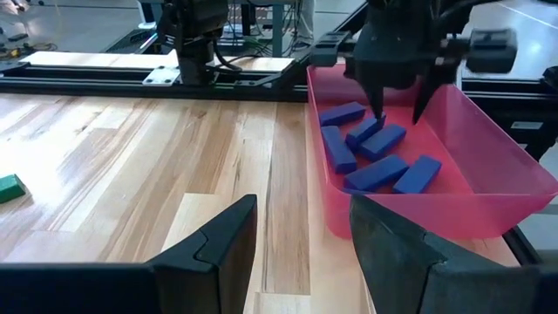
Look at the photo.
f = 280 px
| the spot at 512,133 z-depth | 0.456 metres. |
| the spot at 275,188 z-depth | 0.310 metres. |
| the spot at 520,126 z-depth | 0.445 metres. |
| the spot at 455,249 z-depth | 0.065 metres. |
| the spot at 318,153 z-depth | 0.300 metres. |
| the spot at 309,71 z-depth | 0.403 metres. |
